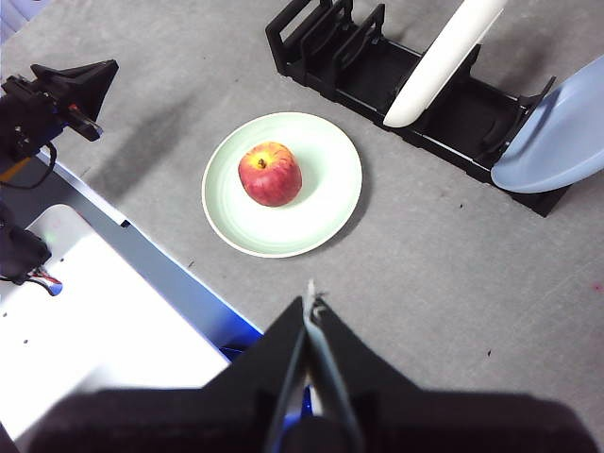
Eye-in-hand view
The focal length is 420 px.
Question: distance camera pixel (x=584, y=322)
[centimetres] Digits only.
Answer: 43.3

Question: Pixel (x=458, y=24) is how far from the camera in centimetres? Digits only.
Answer: 36.4

Question: How much depth separates pixel (x=285, y=321) from pixel (x=3, y=213) in centimetres? Digits only.
Answer: 35.7

Question: Pixel (x=107, y=174) — depth in centimetres? Digits only.
Answer: 59.3

Question: Camera-to-pixel (x=418, y=172) range in centimetres? Digits only.
Answer: 52.7

